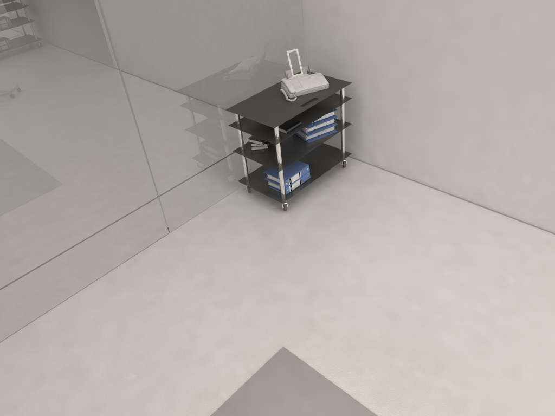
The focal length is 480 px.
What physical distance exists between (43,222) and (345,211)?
2352mm

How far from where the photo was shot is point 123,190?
3.63m

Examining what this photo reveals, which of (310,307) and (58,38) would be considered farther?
(310,307)

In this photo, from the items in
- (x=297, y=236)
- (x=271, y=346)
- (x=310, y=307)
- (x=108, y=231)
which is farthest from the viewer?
(x=297, y=236)

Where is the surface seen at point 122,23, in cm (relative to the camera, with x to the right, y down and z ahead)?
(-101, -120, 314)

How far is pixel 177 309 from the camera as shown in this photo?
3.45 m

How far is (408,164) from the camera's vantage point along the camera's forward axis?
4.37 metres

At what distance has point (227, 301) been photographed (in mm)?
3457

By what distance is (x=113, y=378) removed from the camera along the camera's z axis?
3038mm

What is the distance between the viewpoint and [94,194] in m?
3.46

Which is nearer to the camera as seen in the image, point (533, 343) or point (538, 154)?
point (533, 343)

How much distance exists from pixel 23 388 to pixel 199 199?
1.94m

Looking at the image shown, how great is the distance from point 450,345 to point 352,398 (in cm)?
73

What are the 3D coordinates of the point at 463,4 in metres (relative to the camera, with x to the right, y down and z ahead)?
(1.28, -1.41, 3.32)

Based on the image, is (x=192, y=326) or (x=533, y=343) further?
(x=192, y=326)

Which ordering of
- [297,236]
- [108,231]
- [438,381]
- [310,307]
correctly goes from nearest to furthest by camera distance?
[438,381]
[310,307]
[108,231]
[297,236]

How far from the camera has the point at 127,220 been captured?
3.75 metres

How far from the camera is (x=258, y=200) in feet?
14.4

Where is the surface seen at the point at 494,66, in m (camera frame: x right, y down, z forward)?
(1.52, -1.00, 3.38)

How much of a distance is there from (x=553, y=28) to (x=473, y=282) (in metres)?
1.72

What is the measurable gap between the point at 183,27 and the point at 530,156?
2703 mm

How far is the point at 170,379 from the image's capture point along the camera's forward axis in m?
2.99

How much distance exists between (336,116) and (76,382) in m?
2.89
